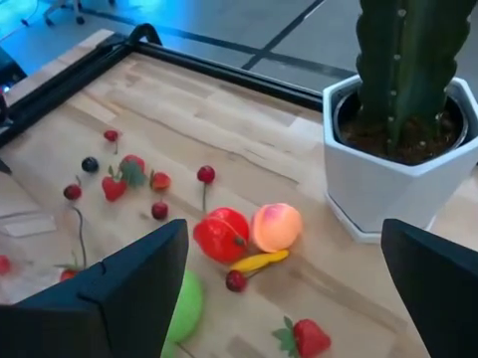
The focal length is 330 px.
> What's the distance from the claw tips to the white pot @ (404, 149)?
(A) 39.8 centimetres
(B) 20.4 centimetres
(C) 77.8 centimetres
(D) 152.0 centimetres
B
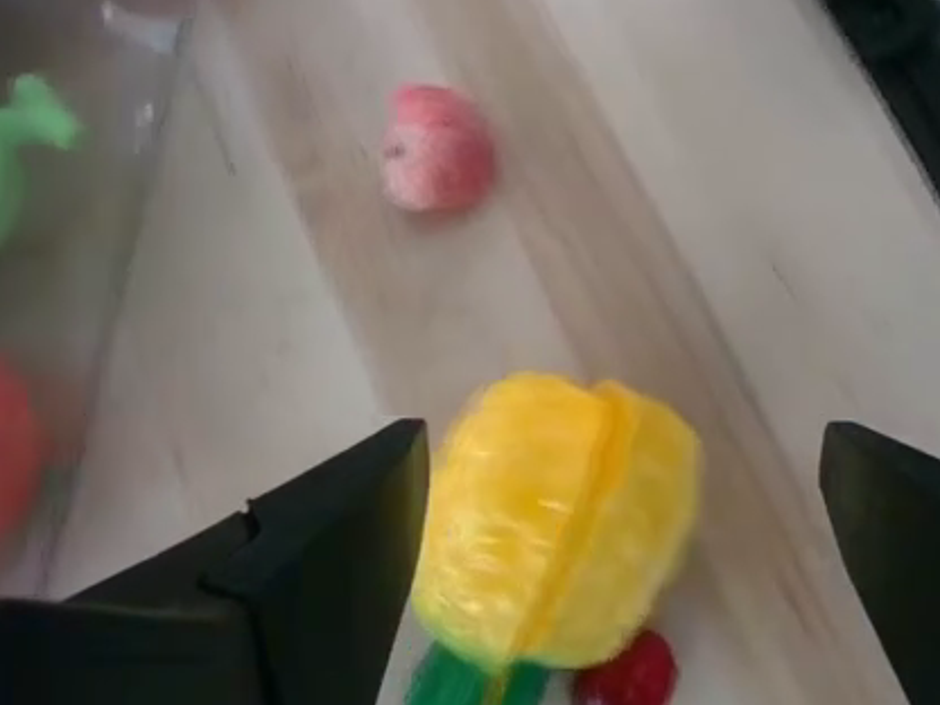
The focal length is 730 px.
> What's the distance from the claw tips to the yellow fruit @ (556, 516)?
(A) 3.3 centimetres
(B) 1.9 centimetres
B
